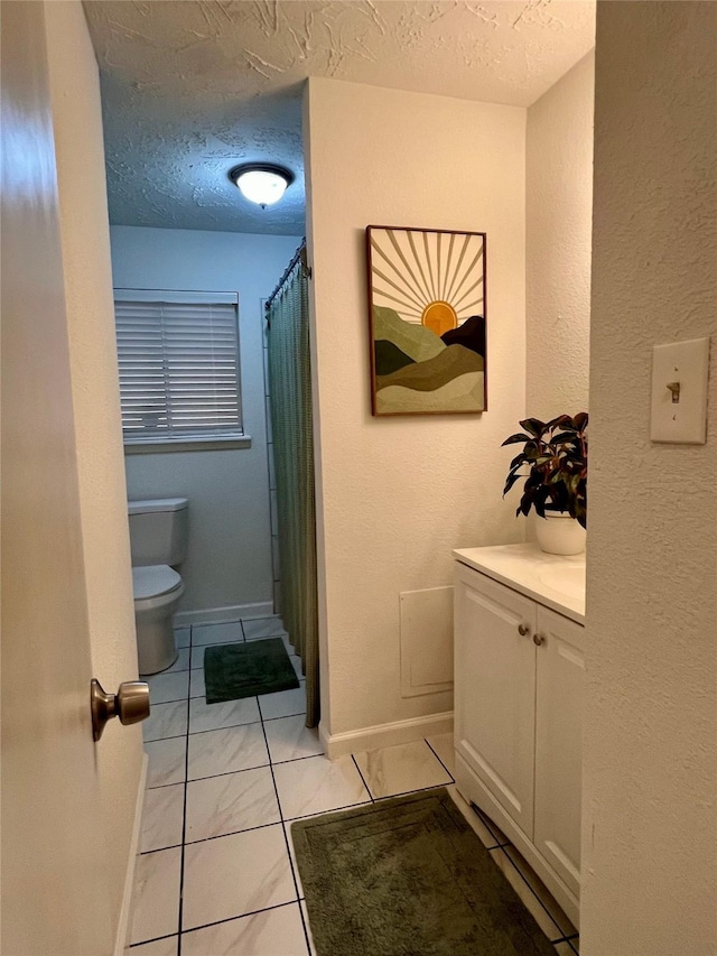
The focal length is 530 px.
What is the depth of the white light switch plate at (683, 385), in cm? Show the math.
Edges: (682, 341), (678, 444)
True size ≈ 11.7 cm
Size in pixels = √((682 - 678)² + (444 - 341)²) = 103 px
Distance from the camera = focal length · true size / size in pixels = 530 · 11.7 / 103 = 60.2 cm
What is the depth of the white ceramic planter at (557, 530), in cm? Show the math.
Edges: (535, 533), (586, 533)
True size ≈ 16.0 cm
Size in pixels = 586 - 535 = 51 px
Distance from the camera = focal length · true size / size in pixels = 530 · 16.0 / 51 = 166.3 cm
